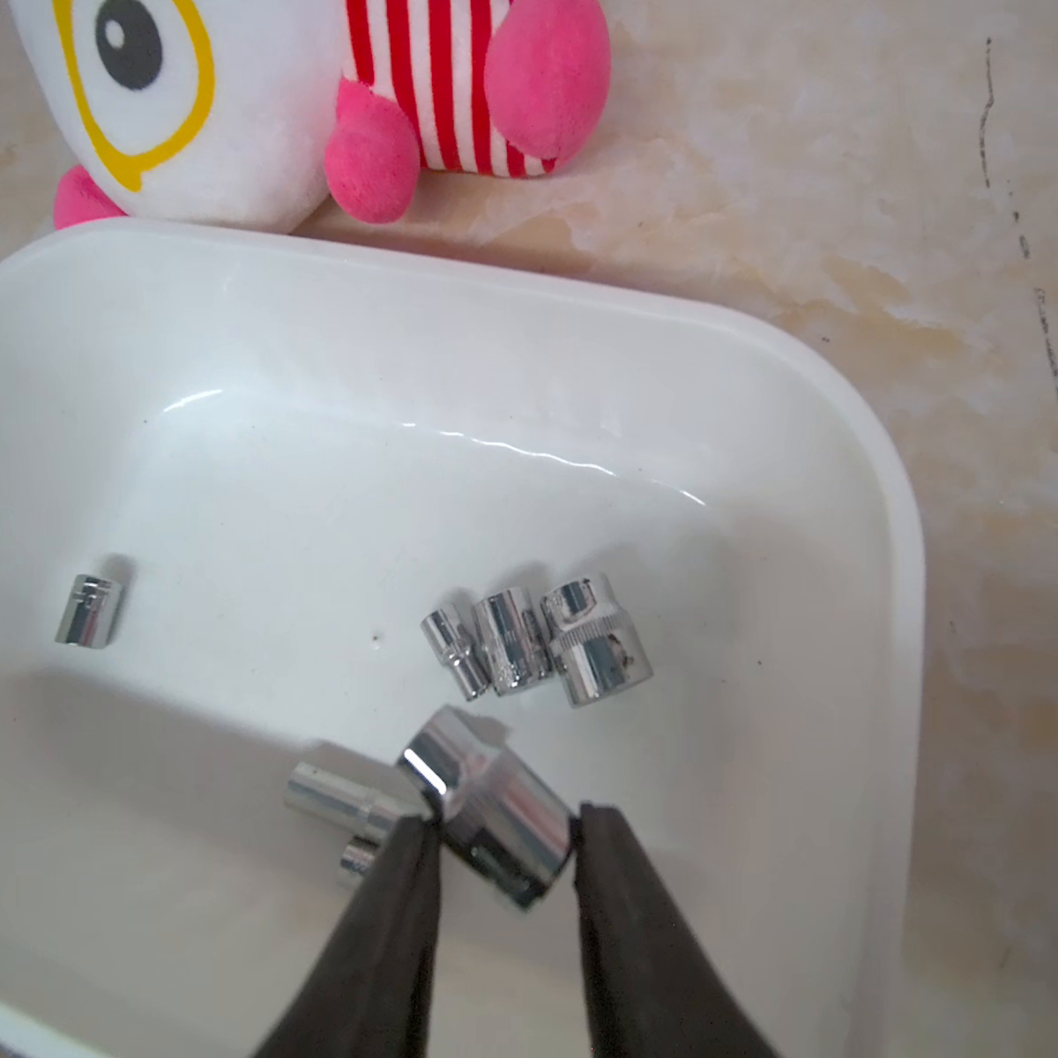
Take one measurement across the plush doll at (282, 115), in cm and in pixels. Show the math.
Real size: about 17.8 cm
Opposite edges: (54, 115), (599, 115)
Apparent size = 599 - 54 = 545 px
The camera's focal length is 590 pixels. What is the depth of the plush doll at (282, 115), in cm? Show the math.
Distance = focal length * real size / apparent size = 590 * 17.8 / 545 = 19.3 cm
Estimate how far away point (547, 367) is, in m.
0.16
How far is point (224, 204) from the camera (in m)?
0.20
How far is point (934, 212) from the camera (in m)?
0.21
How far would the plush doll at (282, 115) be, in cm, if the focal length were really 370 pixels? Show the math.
Distance = focal length * real size / apparent size = 370 * 17.8 / 545 = 12.1 cm
